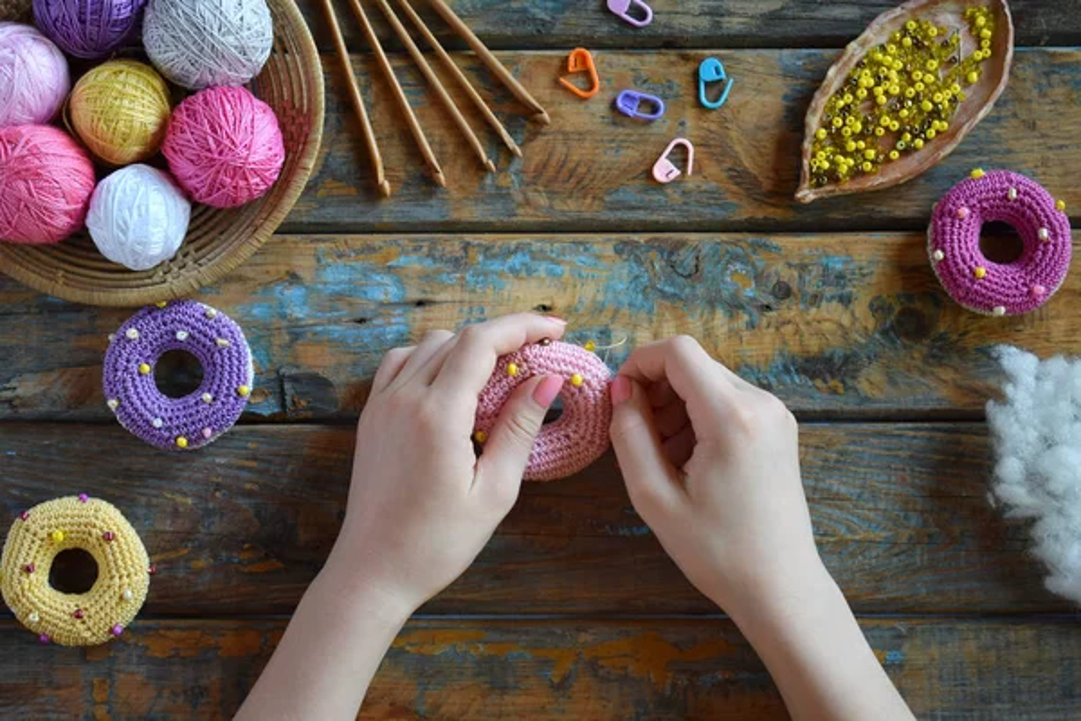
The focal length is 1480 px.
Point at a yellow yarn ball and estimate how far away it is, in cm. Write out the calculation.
Location: (121, 110)
Edge pixels: (116, 60), (125, 164)
Span in pixels = sqrt((125 - 116)**2 + (164 - 60)**2) = 104 px
Physical span ~ 5.0 cm
Distance = focal length * physical span / span in pixels = 1480 * 5.0 / 104 = 71.2 cm
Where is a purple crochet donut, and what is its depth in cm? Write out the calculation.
Location: (195, 406)
Edge pixels: (114, 411), (244, 337)
Span in pixels = sqrt((244 - 114)**2 + (411 - 337)**2) = 150 px
Physical span ~ 7.3 cm
Distance = focal length * physical span / span in pixels = 1480 * 7.3 / 150 = 72.0 cm
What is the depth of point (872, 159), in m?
0.738
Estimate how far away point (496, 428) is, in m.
0.688
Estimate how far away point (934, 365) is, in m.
0.740
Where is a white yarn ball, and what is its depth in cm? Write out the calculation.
Location: (137, 217)
Edge pixels: (136, 269), (141, 166)
Span in pixels = sqrt((141 - 136)**2 + (269 - 166)**2) = 103 px
Physical span ~ 4.8 cm
Distance = focal length * physical span / span in pixels = 1480 * 4.8 / 103 = 69.0 cm
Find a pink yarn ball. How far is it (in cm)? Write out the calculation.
Location: (224, 146)
Edge pixels: (188, 98), (262, 195)
Span in pixels = sqrt((262 - 188)**2 + (195 - 98)**2) = 122 px
Physical span ~ 5.8 cm
Distance = focal length * physical span / span in pixels = 1480 * 5.8 / 122 = 70.4 cm
